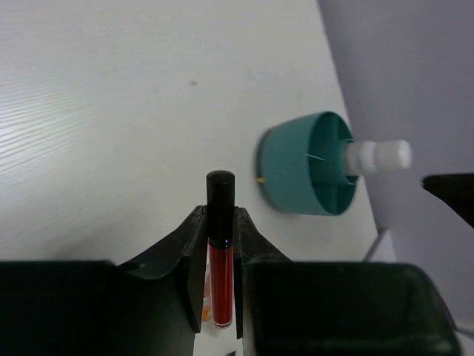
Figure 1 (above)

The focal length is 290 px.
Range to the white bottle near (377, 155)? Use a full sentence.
The white bottle near (377, 155) lies at roughly 35.0 cm from the camera.

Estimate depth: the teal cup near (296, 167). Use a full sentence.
The teal cup near (296, 167) appears at a camera distance of 37.3 cm.

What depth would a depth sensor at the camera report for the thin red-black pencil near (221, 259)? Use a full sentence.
The range from the camera to the thin red-black pencil near (221, 259) is 15.2 cm.

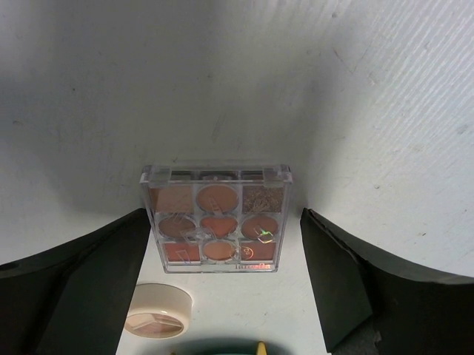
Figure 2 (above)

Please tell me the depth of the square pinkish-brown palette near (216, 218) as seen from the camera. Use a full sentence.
From the viewpoint of this photo, the square pinkish-brown palette near (216, 218) is 14.4 cm away.

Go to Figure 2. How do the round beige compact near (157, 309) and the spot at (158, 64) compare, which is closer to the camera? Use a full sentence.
For the round beige compact near (157, 309) versus the spot at (158, 64), closer to the camera is the spot at (158, 64).

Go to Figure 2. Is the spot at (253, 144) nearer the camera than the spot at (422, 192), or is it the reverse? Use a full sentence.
Out of the spot at (253, 144) and the spot at (422, 192), closest to the camera is the spot at (253, 144).

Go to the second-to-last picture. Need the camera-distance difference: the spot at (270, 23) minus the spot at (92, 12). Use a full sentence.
How much farther the spot at (270, 23) is than the spot at (92, 12) from the camera: 19.4 cm.

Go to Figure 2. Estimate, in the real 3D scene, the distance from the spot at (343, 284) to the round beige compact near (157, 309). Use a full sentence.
From the spot at (343, 284) to the round beige compact near (157, 309) it is 13.5 cm.

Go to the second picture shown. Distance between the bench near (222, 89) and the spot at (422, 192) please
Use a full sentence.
The direct distance between the bench near (222, 89) and the spot at (422, 192) works out to 11.1 cm.

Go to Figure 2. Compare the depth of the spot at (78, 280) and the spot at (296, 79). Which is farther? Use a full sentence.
When the spot at (78, 280) and the spot at (296, 79) are compared by camera distance, the farther is the spot at (296, 79).

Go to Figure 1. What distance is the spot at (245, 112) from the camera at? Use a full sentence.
Seen from the camera, the spot at (245, 112) lies at a depth of 42.8 cm.

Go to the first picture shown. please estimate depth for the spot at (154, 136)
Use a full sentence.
In camera coordinates, the spot at (154, 136) has a depth of 32.6 cm.

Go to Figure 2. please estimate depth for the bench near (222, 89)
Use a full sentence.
The depth at the bench near (222, 89) is 10.5 cm.

